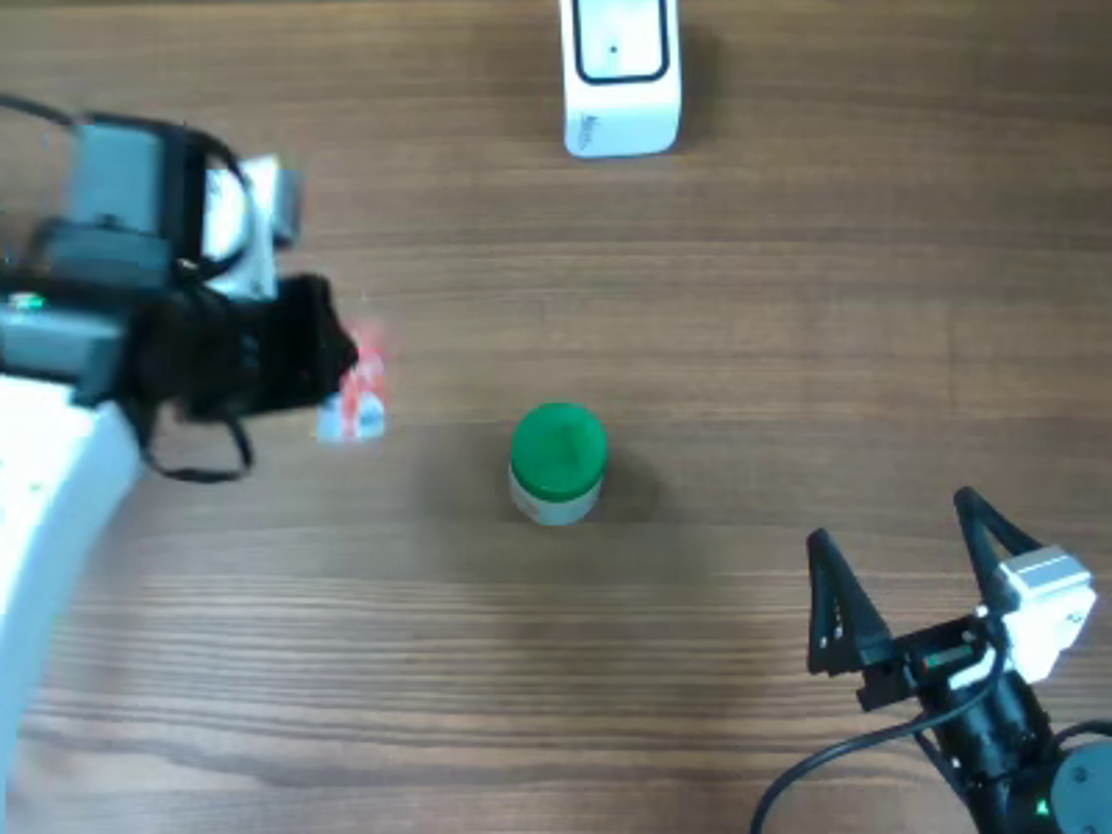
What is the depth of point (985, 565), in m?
0.74
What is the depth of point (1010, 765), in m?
0.67
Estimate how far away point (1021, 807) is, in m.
0.62
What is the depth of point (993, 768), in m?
0.66
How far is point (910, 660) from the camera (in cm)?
66.4
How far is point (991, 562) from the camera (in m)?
0.75
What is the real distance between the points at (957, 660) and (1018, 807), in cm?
8.2
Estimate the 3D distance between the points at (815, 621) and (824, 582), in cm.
2.3
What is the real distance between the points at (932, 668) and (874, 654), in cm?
3.3
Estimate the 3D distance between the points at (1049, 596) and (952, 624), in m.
0.08
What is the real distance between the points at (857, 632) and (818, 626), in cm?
5.1
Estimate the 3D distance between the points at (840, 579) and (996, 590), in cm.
11.5
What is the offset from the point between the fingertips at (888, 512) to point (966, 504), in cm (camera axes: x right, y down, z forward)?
4.8, -0.5, 0.8
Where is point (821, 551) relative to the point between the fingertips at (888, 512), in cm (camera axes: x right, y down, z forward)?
-4.4, 2.1, -2.3
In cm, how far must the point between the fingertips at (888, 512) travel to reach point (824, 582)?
5.8
